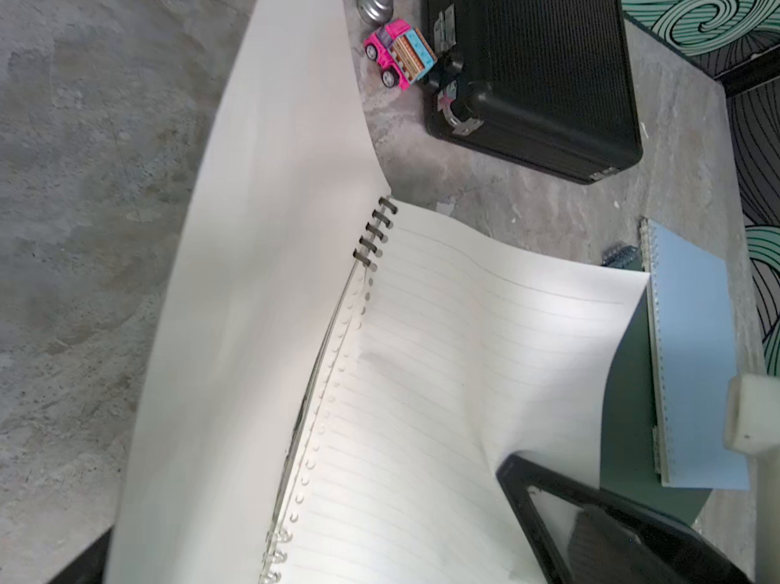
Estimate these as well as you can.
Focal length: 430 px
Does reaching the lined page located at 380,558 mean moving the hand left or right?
right
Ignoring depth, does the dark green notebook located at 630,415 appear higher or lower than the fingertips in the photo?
higher
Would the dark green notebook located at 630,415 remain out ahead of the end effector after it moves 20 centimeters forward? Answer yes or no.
yes
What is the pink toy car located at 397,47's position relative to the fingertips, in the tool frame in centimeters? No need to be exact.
right: 3; up: 9; forward: 29
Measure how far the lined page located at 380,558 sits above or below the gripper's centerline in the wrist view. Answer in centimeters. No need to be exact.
down: 16
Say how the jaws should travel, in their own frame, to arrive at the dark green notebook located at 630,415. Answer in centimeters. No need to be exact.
right: 26; down: 21; forward: 25
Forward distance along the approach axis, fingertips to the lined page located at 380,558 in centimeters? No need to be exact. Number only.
9
